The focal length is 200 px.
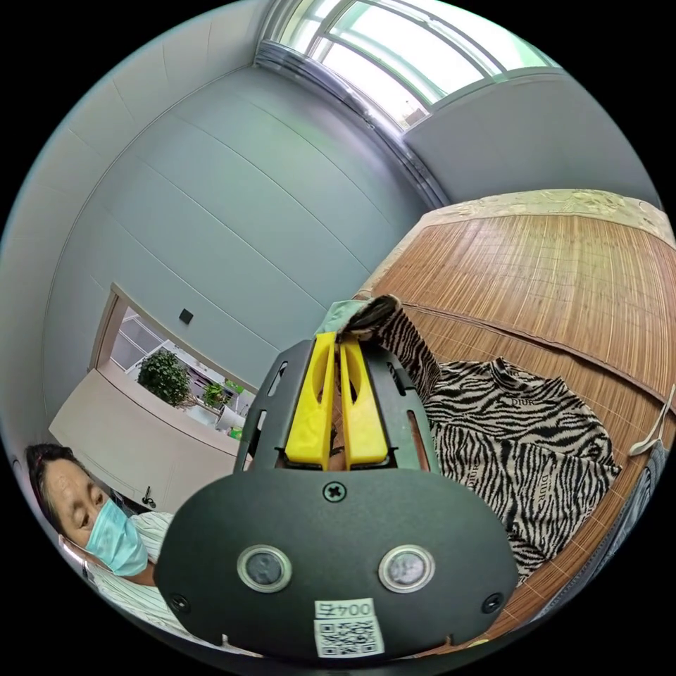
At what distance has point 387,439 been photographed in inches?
2.50

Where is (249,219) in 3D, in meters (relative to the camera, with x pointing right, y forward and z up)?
(-0.713, 1.271, 0.973)

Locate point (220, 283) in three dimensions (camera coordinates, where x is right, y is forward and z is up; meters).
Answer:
(-0.937, 1.335, 0.470)

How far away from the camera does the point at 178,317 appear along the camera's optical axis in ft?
4.151

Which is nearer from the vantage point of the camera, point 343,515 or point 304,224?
point 343,515

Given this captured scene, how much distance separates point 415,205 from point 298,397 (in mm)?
2347

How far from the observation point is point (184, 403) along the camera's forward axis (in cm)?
219.4

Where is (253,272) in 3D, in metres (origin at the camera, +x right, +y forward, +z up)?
(-0.686, 1.413, 0.564)

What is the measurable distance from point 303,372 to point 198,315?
5.545ft

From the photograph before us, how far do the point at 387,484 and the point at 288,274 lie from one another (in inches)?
65.13

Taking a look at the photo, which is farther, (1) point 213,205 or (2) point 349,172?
(2) point 349,172

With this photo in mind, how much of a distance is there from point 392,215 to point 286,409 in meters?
2.114

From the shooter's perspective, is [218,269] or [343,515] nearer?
[343,515]

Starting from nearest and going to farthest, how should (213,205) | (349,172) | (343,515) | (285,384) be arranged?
1. (343,515)
2. (285,384)
3. (213,205)
4. (349,172)

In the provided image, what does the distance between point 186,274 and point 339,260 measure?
1.280 metres

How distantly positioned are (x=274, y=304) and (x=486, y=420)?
5.134ft

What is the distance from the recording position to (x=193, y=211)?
1.063m

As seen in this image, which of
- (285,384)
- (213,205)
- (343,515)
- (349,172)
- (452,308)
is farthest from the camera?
(349,172)

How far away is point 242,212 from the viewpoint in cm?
122.9

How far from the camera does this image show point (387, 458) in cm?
6.1

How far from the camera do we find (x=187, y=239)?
1.114m

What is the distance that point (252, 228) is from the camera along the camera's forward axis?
4.275ft

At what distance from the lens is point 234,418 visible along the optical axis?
2.475 meters
